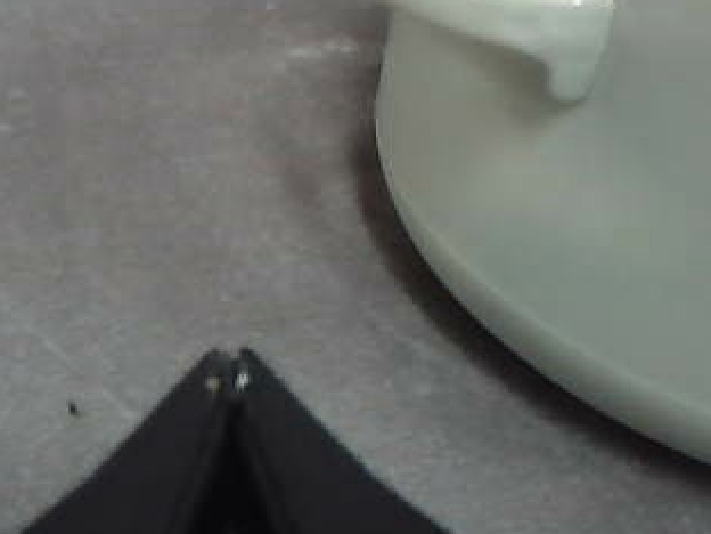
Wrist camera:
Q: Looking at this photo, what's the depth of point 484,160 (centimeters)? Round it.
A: About 26 cm
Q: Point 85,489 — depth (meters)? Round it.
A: About 0.09 m
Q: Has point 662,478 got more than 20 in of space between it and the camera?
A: No
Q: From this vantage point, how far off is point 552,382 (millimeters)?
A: About 300 mm
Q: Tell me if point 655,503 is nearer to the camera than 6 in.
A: No
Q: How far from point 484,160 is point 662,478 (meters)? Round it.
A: About 0.09 m
